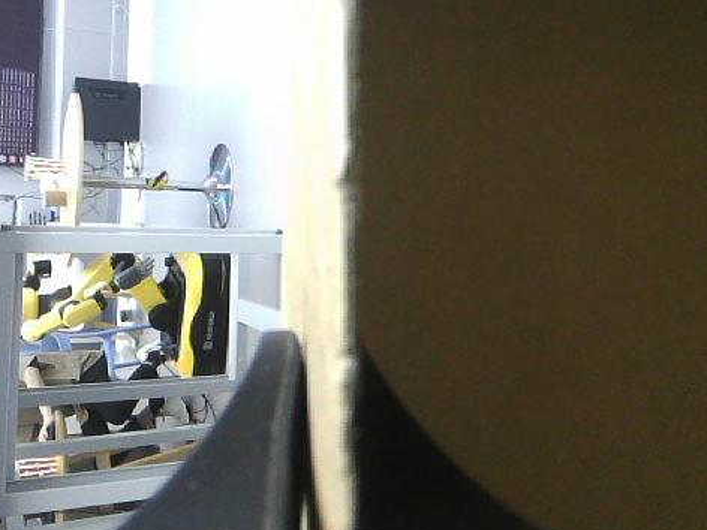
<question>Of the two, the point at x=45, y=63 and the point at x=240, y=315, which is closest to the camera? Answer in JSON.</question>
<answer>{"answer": "point at x=240, y=315"}</answer>
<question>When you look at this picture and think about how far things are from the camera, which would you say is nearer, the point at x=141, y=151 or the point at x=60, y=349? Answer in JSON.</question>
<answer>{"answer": "point at x=60, y=349"}</answer>
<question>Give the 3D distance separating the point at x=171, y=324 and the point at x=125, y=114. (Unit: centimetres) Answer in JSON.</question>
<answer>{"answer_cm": 167}</answer>
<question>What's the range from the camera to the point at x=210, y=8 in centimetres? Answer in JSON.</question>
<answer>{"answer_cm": 333}</answer>
